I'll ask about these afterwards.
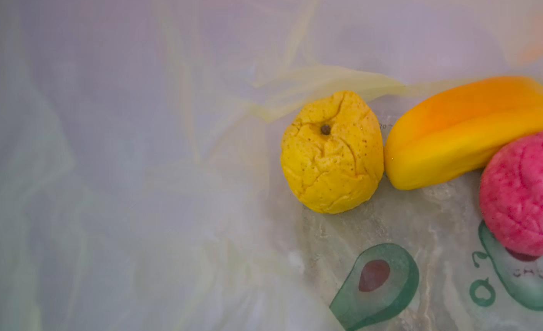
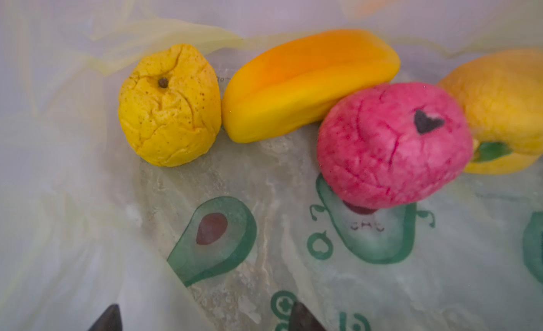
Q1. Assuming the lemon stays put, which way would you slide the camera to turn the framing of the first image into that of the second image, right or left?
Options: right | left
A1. right

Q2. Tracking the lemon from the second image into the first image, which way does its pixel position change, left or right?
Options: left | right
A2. right

